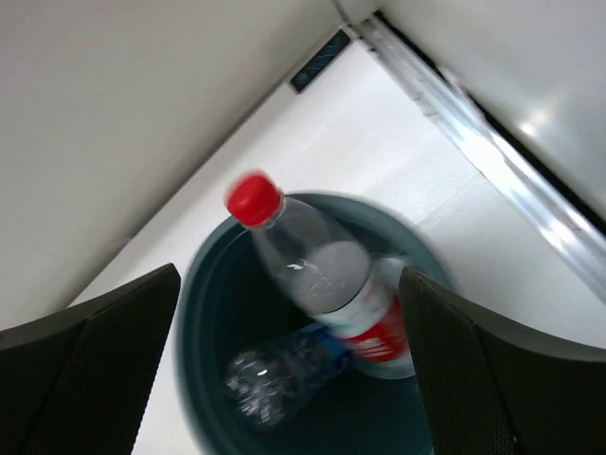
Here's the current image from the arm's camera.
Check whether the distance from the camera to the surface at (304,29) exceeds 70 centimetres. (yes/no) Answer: No.
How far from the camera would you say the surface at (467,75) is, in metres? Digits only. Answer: 0.46
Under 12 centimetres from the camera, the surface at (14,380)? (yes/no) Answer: Yes.
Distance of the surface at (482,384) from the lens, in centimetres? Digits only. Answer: 8
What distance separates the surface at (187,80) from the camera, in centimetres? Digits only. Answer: 49
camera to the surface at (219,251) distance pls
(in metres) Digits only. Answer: 0.31
